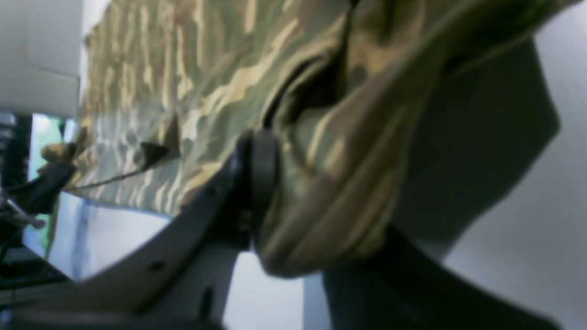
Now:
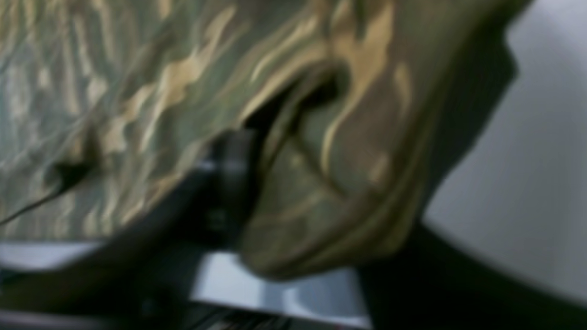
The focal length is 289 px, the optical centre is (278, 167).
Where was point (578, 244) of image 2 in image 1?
out of view
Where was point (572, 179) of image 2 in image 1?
out of view
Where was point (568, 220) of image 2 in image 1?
out of view
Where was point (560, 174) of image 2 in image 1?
out of view
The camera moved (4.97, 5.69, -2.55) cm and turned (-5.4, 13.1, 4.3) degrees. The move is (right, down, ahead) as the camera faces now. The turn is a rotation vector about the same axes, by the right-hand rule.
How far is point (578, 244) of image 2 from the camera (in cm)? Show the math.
In image 1: out of view, so can't triangulate
Depth by eye ≈ 8.9 cm
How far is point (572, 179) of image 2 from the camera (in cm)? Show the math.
In image 1: out of view, so can't triangulate
Depth by eye ≈ 8.9 cm
